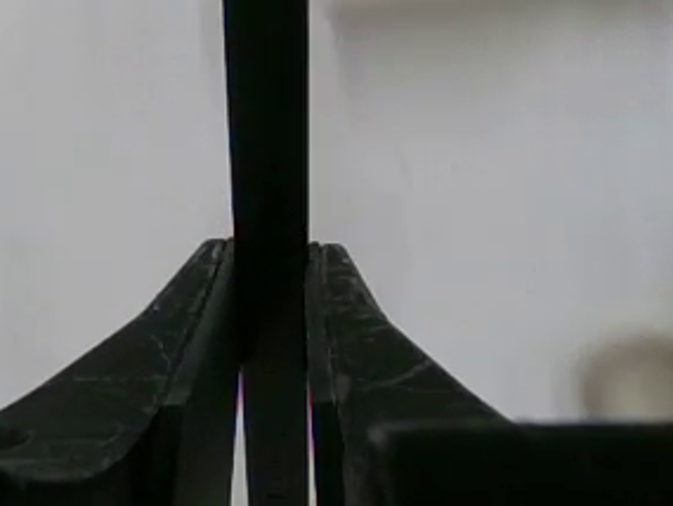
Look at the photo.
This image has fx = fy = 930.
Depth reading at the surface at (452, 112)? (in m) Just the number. 0.354
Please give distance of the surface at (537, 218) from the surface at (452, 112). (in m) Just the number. 0.052
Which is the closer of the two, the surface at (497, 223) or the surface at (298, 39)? surface at (298, 39)
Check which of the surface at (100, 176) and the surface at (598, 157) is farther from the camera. surface at (100, 176)
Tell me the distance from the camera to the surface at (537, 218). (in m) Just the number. 0.347
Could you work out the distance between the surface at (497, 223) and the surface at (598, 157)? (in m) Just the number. 0.046
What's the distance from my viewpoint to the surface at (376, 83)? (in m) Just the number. 0.367
